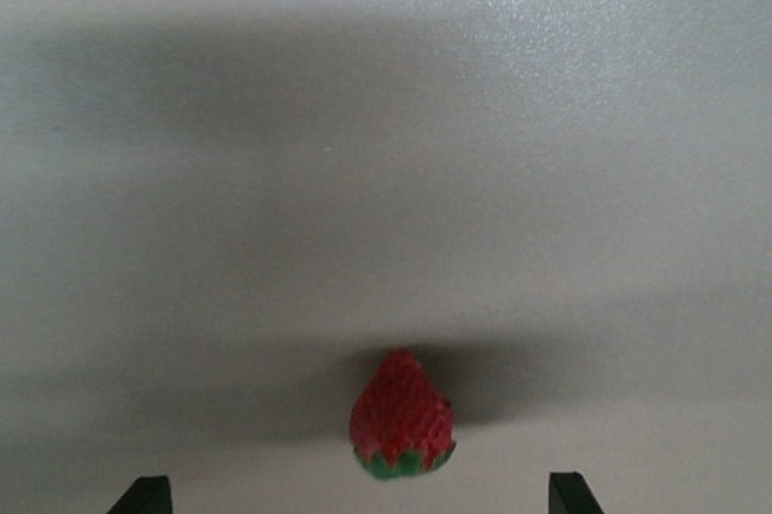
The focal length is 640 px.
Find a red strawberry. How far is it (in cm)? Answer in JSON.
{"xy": [402, 422], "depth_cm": 18.0}
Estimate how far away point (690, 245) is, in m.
0.191
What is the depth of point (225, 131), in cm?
17.6
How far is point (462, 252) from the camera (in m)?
0.189
